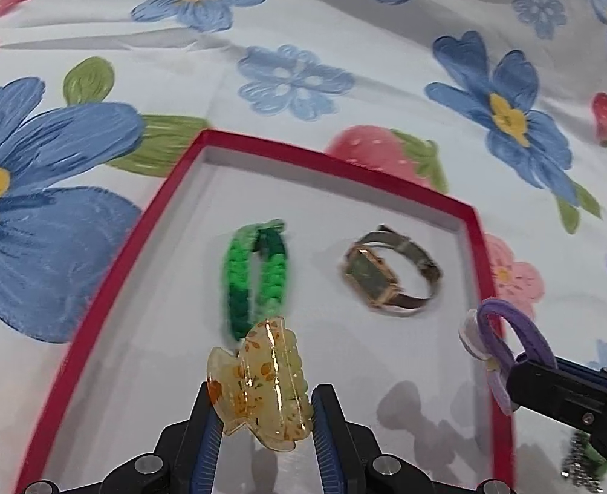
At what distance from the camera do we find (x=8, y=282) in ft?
0.492

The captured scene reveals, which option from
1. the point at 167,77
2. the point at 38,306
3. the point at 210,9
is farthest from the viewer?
the point at 210,9

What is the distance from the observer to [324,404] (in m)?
0.101

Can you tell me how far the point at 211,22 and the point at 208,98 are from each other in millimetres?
109

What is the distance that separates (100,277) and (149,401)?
70 millimetres

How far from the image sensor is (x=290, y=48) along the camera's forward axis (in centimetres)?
34.8

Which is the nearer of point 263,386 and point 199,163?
point 263,386

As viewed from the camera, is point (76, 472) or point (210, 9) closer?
point (76, 472)

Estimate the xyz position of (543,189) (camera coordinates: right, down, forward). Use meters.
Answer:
(0.278, -0.075, 0.364)

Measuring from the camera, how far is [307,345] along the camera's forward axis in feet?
0.612

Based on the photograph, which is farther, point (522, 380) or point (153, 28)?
point (153, 28)

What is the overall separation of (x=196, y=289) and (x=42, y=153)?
0.154 m

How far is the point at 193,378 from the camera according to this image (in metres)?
0.158

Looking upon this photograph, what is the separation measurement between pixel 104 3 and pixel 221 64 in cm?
16.5

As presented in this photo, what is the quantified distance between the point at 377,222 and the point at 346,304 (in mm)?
76

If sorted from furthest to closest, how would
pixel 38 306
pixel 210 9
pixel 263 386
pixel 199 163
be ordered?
pixel 210 9
pixel 199 163
pixel 38 306
pixel 263 386

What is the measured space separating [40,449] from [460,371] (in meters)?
0.218

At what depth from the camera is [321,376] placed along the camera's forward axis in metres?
0.177

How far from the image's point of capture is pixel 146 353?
0.521 feet

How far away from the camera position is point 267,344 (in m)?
0.113

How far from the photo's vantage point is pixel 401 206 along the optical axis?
0.891 feet

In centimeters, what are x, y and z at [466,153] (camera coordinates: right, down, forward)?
(16.4, -9.7, 34.3)

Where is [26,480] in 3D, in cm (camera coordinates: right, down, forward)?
(-10.2, 8.4, 8.9)
